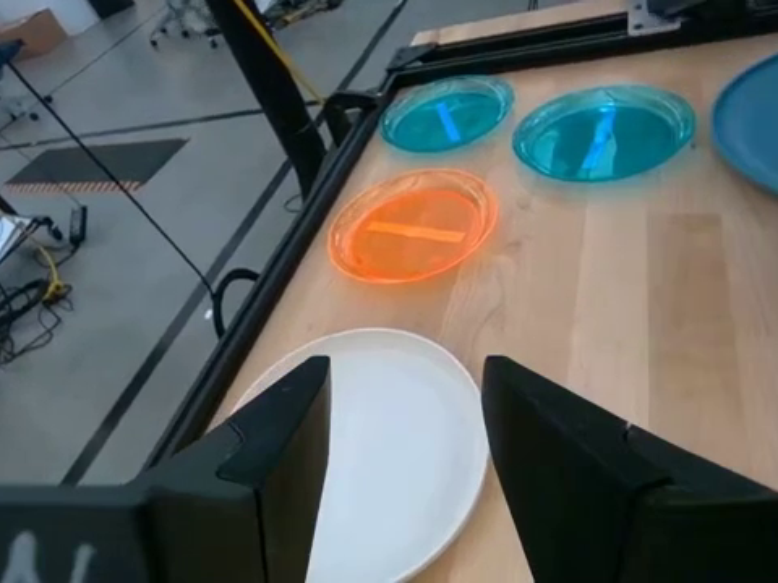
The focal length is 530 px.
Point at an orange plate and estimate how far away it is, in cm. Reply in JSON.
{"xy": [415, 224], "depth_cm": 50.0}
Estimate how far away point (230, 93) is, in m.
3.484
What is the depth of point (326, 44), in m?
3.587
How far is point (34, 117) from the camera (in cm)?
456.7
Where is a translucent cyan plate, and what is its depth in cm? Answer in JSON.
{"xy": [607, 131], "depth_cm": 49.9}
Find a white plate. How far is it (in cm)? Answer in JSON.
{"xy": [409, 451], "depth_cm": 33.9}
